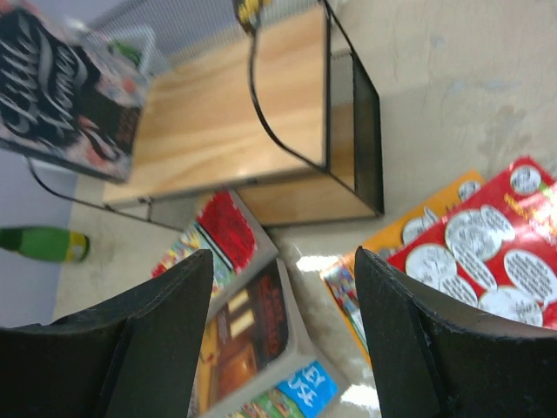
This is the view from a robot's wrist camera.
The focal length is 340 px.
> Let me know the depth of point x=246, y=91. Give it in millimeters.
Estimated at 319 millimeters.
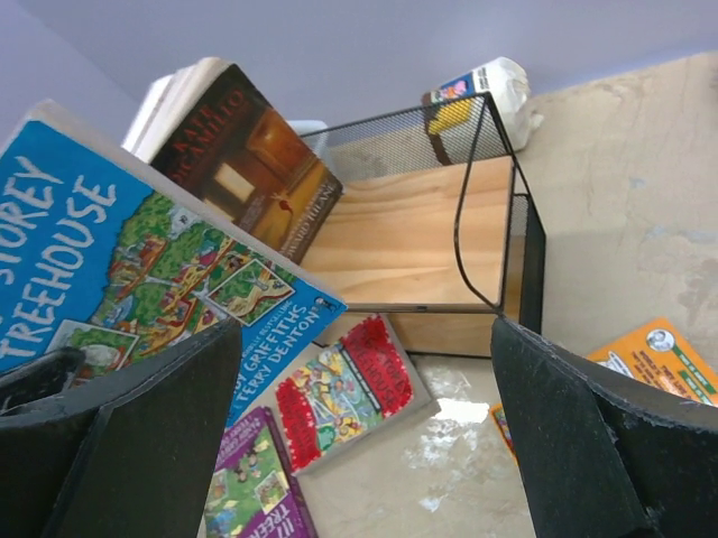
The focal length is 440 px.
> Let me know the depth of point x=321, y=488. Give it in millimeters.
Estimated at 554 millimeters.
